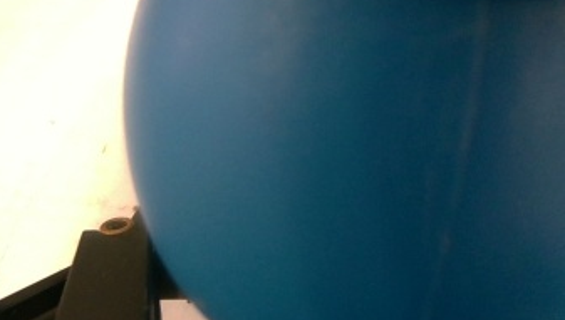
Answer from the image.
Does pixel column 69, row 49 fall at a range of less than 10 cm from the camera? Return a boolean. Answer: False
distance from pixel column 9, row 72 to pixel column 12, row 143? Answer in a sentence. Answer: The 3D distance between pixel column 9, row 72 and pixel column 12, row 143 comes to 5.6 cm.
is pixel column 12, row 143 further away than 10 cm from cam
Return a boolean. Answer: True
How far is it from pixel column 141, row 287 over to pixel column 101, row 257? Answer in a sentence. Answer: As the crow flies, pixel column 141, row 287 to pixel column 101, row 257 is 1.3 cm.
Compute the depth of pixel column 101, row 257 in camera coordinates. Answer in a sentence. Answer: Looking through the camera, pixel column 101, row 257 is about 7.0 cm away.
